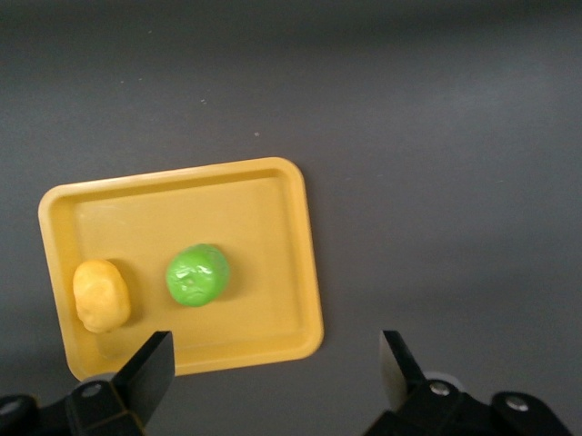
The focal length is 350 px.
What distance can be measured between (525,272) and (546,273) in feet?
0.105

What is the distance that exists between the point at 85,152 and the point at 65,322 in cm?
21.4

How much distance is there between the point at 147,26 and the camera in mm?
440

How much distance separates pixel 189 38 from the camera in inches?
17.47

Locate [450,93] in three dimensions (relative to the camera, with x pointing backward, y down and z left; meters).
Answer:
(-0.463, -0.167, -0.208)

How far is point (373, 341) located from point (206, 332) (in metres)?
0.229

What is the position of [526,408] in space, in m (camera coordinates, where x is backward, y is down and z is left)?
(-0.092, 0.050, -0.061)

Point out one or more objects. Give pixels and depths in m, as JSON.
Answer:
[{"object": "tray", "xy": [272, 318], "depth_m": 0.476}, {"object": "apple", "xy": [196, 273], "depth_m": 0.404}, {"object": "potato", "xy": [101, 295], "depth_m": 0.407}]

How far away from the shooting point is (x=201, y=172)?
1.443ft

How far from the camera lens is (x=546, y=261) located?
48.8 centimetres

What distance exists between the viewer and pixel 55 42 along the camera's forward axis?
437mm

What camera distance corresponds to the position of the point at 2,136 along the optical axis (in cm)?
44.3

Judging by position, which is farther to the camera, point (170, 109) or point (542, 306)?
point (542, 306)

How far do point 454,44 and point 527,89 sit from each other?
11.8 centimetres

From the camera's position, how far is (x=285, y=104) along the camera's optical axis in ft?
1.494

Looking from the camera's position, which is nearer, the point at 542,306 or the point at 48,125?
the point at 48,125

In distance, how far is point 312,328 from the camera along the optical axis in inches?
18.02
